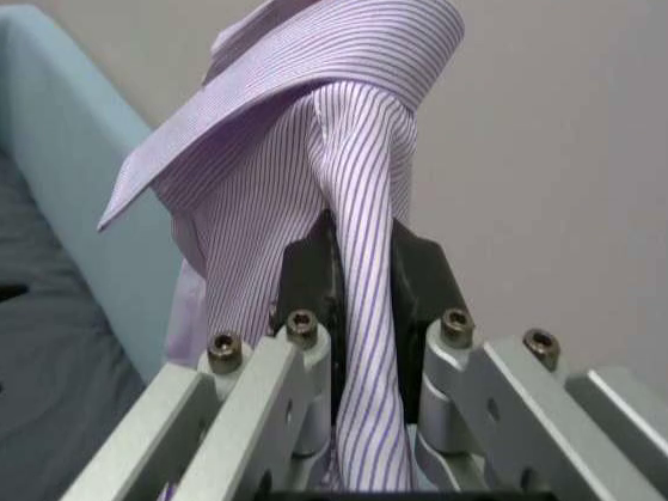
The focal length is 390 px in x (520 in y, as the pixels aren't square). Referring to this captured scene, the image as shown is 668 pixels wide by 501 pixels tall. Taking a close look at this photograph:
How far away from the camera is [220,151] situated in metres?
0.17

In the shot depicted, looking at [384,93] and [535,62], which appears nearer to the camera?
[384,93]

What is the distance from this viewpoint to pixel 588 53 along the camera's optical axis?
1.624 feet

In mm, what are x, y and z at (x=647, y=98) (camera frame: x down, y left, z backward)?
(-136, -375, -473)

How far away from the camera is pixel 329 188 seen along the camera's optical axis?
12.8cm

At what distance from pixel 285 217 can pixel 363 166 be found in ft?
0.14

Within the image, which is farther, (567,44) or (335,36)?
(567,44)

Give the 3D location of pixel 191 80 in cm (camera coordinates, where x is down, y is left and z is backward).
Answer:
(-27.8, 31.1, -83.0)

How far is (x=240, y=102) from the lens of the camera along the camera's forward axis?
15.2 cm

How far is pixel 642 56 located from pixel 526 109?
12.7 cm

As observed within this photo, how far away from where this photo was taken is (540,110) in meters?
0.53

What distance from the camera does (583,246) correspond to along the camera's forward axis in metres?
0.53

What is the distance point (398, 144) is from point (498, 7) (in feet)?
1.62

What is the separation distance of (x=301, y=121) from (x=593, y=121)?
0.50 meters

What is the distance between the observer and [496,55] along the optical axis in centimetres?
54.4

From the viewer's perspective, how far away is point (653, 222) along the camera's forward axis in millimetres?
483

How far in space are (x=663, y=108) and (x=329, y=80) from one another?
1.693 feet

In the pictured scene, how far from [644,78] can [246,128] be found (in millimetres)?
527

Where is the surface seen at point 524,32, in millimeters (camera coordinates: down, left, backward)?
(-220, -255, -525)

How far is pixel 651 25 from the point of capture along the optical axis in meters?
0.46

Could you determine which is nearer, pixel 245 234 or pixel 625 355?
pixel 245 234
